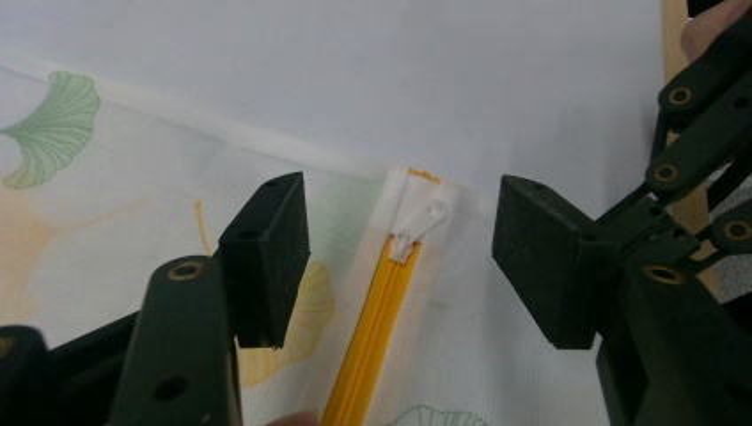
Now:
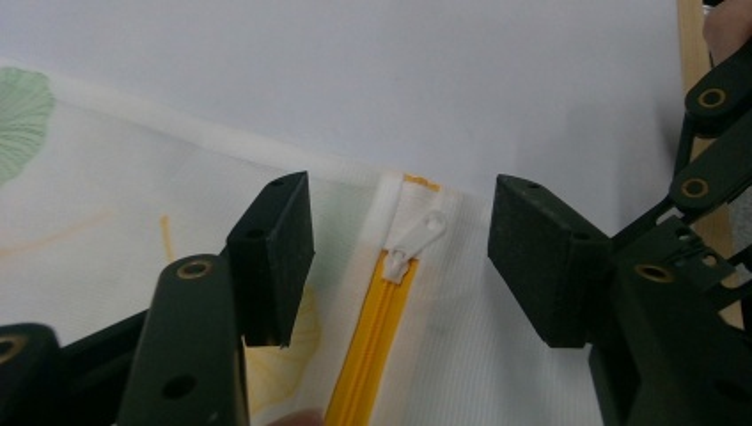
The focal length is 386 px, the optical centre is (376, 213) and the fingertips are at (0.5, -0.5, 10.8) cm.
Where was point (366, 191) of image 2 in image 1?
[375, 183]
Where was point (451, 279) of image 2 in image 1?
[450, 260]
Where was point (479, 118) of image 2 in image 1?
[479, 120]
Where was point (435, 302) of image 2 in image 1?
[436, 280]
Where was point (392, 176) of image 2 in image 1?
[399, 170]
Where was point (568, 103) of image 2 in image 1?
[560, 108]
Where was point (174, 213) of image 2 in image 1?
[207, 198]
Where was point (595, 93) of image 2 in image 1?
[584, 98]
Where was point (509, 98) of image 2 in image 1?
[507, 103]
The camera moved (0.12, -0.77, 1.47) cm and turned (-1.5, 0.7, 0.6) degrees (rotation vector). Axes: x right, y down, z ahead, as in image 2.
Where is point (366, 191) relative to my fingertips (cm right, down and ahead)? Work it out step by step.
Same point in image 1: (375, 183)
Lens distortion: small
Corrected for the turn = (375, 183) rotated by (1.5, -0.7, -0.6) degrees = (370, 173)
Shift in y = 173 - 191 = -18 px
Pixels from centre = 173 - 213 = -40 px
Depth = (focal length × move down - pixels from centre × move ahead) / shift = (386 × (-0.77) - (-40) × 1.47) / (-18) = (-297.22 - (-58.8)) / (-18) = -238.42 / (-18) = 13.2 cm
Right of the camera = (x - centre x) × depth / focal length = (366 - 376) × 13.2 / 386 = -0.3 cm
Down from the camera = (y - centre y) × depth / focal length = (191 - 213) × 13.2 / 386 = -0.8 cm
Offset = (right, down, depth) - fingertips = (-0.3, -0.8, 13.2) - (0.5, -0.5, 10.8) = (-0.8, -0.3, 2.4) cm
Between the fingers? no
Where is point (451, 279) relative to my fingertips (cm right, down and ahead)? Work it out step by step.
Same point in image 1: (450, 260)
Lens distortion: small
Corrected for the turn = (450, 260) rotated by (1.5, -0.7, -0.6) degrees = (445, 249)
Shift in y = 249 - 279 = -30 px
Pixels from centre = 249 - 213 = 36 px
Depth = (focal length × move down - pixels from centre × move ahead) / shift = (386 × (-0.77) - 36 × 1.47) / (-30) = (-297.22 - 52.92) / (-30) = -350.14 / (-30) = 11.7 cm
Right of the camera = (x - centre x) × depth / focal length = (451 - 376) × 11.7 / 386 = 2.3 cm
Down from the camera = (y - centre y) × depth / focal length = (279 - 213) × 11.7 / 386 = 2.0 cm
Offset = (right, down, depth) - fingertips = (2.3, 2.0, 11.7) - (0.5, -0.5, 10.8) = (1.8, 2.5, 0.9) cm
Between the fingers? no
